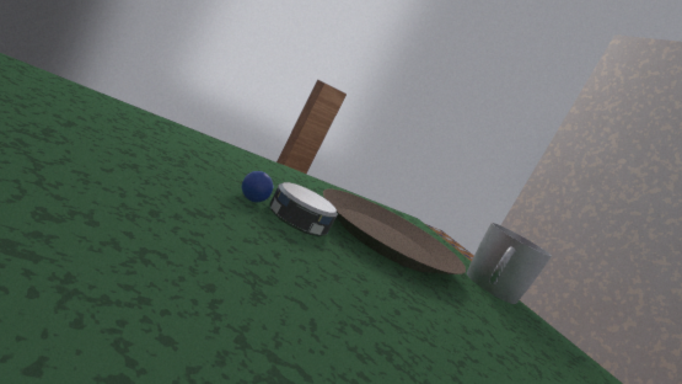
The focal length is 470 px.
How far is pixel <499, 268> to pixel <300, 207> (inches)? 13.0 inches
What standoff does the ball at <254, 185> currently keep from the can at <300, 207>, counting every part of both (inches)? 0.2 inches
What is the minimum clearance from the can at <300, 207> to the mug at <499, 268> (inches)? 10.5 inches
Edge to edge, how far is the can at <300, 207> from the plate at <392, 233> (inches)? 0.7 inches
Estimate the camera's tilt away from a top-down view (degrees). 79°
